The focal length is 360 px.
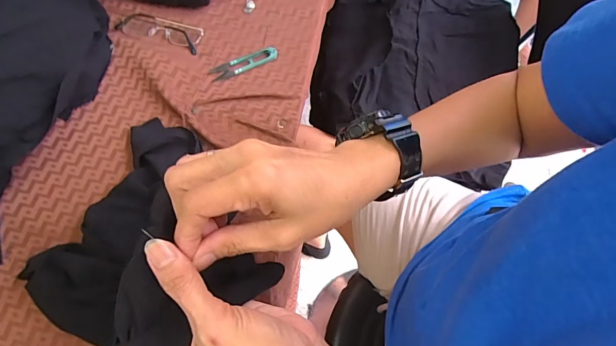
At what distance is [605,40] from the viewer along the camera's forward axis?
24.2cm

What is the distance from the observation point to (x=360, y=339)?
54.4 centimetres

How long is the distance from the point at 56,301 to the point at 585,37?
0.523 metres

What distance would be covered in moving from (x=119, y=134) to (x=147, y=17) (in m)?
0.189

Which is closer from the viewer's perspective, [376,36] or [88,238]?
[88,238]

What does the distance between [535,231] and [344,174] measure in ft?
0.455

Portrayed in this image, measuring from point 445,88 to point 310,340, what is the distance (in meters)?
0.506

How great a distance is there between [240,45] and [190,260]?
40.2cm

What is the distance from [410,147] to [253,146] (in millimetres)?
119

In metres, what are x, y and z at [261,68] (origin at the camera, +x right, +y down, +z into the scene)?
(-0.067, -0.151, 0.527)

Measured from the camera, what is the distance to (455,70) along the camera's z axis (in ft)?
2.053

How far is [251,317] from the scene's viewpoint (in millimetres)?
214

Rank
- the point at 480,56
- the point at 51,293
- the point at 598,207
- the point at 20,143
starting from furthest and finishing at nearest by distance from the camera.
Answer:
the point at 480,56, the point at 20,143, the point at 51,293, the point at 598,207

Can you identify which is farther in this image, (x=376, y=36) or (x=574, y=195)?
(x=376, y=36)

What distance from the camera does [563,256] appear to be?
0.773ft

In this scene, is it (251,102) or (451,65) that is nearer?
(251,102)

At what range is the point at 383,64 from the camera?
0.620 metres

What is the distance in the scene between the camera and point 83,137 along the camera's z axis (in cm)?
48.1

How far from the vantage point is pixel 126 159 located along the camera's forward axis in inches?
18.36

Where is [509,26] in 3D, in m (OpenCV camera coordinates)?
(0.354, -0.258, 0.641)

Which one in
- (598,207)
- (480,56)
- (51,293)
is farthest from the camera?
(480,56)

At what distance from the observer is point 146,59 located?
51.3cm

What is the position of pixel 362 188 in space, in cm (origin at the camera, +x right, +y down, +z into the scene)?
(3.7, 1.1, 24.6)
